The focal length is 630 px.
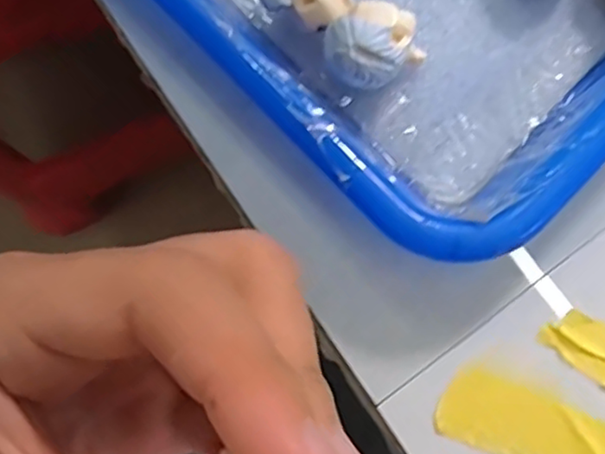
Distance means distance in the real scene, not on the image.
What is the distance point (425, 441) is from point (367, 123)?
0.092 m

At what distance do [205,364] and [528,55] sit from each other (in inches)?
5.49

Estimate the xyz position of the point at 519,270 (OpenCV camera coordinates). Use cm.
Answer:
(6.5, 1.3, 18.3)

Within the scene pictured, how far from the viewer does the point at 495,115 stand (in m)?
0.183

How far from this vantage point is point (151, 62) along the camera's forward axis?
8.50 inches

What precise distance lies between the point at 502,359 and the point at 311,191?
0.076 metres

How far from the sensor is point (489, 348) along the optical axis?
0.182 meters

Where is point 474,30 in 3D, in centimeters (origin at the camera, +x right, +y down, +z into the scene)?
(5.4, -6.2, 18.8)

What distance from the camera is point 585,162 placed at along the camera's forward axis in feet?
0.518

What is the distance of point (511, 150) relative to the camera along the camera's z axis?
18.1 cm

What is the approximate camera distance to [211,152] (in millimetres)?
207

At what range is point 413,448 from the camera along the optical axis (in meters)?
0.183

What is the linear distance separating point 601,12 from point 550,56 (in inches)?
0.91

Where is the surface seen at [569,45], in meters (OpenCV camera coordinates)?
(0.084, -0.057, 0.183)

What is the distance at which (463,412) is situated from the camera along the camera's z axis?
181 mm

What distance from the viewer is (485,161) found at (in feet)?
0.597

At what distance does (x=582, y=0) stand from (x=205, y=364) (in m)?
0.162
